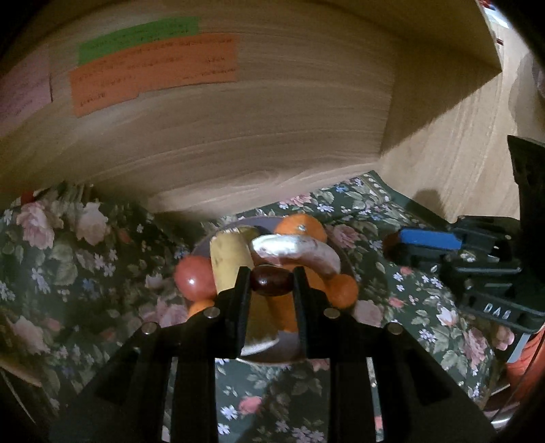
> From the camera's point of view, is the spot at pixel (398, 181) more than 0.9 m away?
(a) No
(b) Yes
a
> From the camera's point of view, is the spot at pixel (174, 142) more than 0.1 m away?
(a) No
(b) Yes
b
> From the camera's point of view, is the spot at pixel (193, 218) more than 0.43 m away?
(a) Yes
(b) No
b
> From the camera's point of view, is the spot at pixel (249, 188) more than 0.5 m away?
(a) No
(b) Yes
a
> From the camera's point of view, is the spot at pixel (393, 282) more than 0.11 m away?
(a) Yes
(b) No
a
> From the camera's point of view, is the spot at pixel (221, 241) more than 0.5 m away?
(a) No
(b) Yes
a
